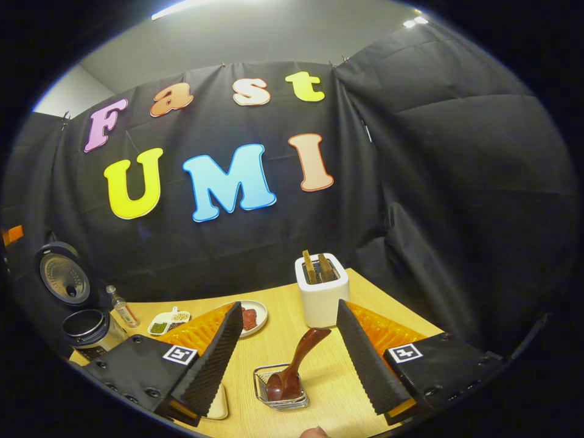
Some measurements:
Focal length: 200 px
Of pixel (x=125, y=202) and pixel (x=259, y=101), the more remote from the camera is pixel (x=259, y=101).
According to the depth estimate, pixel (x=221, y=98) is 76.0 centimetres from the camera.
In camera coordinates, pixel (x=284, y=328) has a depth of 45.6 centimetres.
